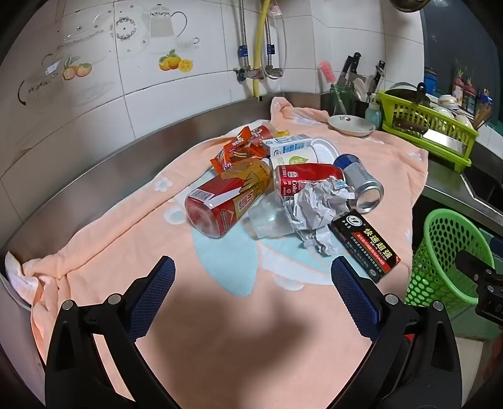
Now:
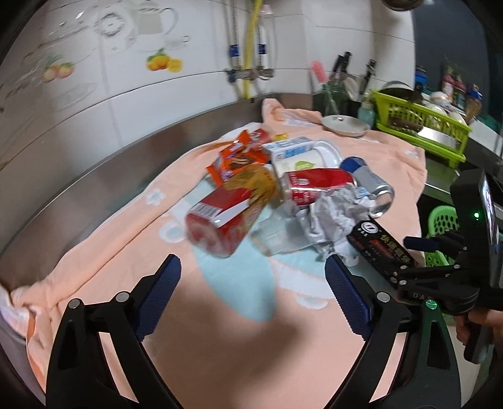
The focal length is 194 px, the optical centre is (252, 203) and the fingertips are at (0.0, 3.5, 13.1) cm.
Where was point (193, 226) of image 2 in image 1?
[191, 209]
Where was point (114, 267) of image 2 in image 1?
[120, 245]
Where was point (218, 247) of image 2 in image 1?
[211, 228]
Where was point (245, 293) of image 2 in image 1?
[231, 271]
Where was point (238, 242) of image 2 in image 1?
[229, 225]
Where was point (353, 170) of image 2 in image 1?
[344, 166]
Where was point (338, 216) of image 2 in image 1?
[317, 205]
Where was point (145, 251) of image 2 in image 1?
[149, 231]
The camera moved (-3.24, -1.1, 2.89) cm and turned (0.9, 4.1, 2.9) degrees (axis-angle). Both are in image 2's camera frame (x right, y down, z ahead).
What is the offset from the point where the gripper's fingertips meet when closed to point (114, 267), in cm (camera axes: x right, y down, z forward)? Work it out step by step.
Match in image 1: (120, 245)
Lens distortion: too large to triangulate
Estimated depth: about 22.7 cm
Right of the camera: about -21.0 cm
Down from the camera: about 9.8 cm
From the fingertips = (right, down, depth) - fingertips = (-21.0, 9.8, 22.7) - (0.0, 3.5, 13.1) = (-21.0, 6.3, 9.6) cm
Between the fingers? no
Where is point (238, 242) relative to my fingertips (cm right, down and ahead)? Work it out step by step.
Match in image 1: (229, 225)
Lens distortion: small
With the camera's turn undone = (229, 225) rotated by (-0.9, -4.1, -2.9) degrees = (216, 230)
Parallax in x = 216 - 238 = -22 px
Pixels from centre = 216 - 252 = -36 px
Depth = (focal length * move right - pixels from centre * move ahead) / parallax = (194 * (-3.24) - (-36) * 2.89) / (-22) = (-628.56 - (-104.04)) / (-22) = -524.52 / (-22) = 23.8 cm
Right of the camera = (x - centre x) * depth / focal length = (238 - 252) * 23.8 / 194 = -1.7 cm
Down from the camera = (y - centre y) * depth / focal length = (242 - 203) * 23.8 / 194 = 4.8 cm
From the fingertips = (right, down, depth) - fingertips = (-1.7, 4.8, 23.8) - (0.0, 3.5, 13.1) = (-1.7, 1.3, 10.7) cm
Between the fingers? no
